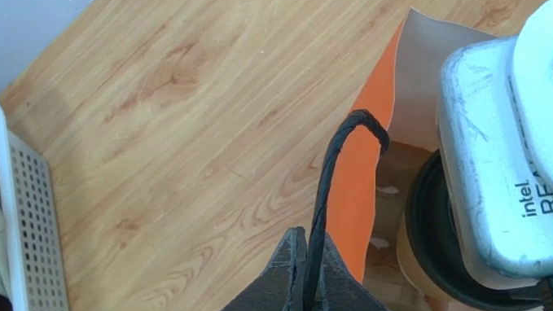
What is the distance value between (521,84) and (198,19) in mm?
527

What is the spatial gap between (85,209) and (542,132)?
1.811 feet

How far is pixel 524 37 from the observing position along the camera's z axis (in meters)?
0.085

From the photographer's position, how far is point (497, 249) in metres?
0.081

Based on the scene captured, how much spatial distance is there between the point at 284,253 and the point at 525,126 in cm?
5.7

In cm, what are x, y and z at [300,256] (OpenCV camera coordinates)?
(0.5, 2.2, 11.5)

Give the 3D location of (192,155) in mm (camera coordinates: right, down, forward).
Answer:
(-84, 1, 545)

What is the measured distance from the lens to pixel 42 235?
1.731ft

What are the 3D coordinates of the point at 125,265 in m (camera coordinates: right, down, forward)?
(-0.152, 0.111, 0.542)

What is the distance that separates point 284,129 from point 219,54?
0.370 ft

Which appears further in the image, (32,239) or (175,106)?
(175,106)

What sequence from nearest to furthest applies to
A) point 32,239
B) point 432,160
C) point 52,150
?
point 432,160 → point 32,239 → point 52,150

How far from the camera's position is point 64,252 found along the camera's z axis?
0.568 meters

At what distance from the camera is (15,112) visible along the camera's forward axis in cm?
63.0

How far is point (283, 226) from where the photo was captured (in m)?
0.498

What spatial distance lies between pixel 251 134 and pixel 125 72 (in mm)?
169

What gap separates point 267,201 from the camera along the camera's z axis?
1.667 feet

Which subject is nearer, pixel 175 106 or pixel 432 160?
pixel 432 160

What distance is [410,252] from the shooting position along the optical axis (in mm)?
250

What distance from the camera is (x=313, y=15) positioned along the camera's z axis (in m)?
0.535

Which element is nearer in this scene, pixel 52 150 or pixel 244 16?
pixel 244 16

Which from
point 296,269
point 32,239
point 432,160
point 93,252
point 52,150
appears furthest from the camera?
point 52,150

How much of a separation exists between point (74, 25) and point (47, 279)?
292 mm
